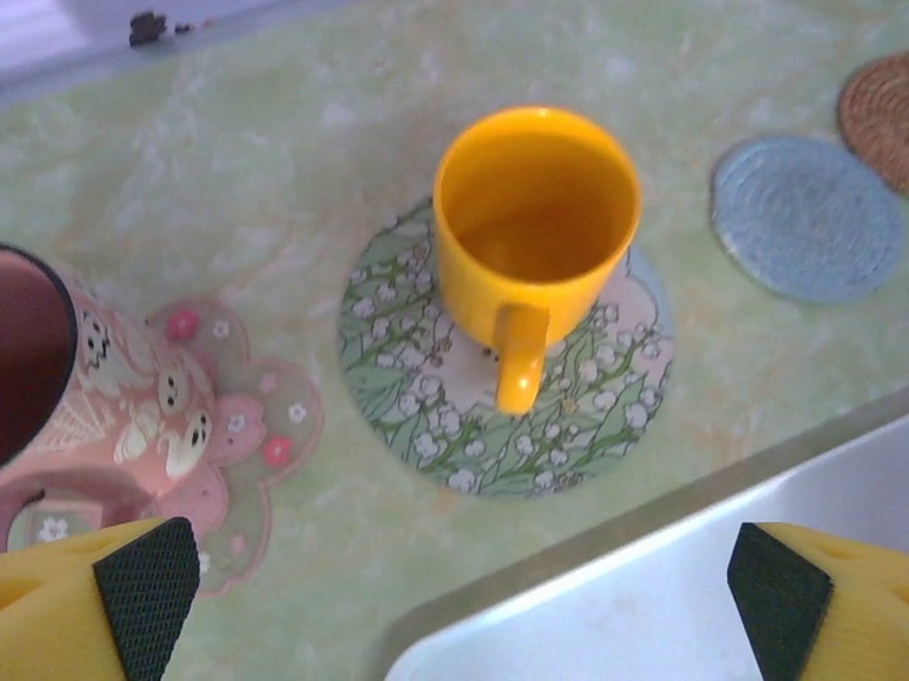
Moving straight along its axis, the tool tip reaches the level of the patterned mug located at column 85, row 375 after 8.1 centimetres.
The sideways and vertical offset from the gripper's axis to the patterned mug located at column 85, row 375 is 12.3 centimetres left and 2.6 centimetres down.
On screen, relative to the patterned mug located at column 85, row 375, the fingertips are lower.
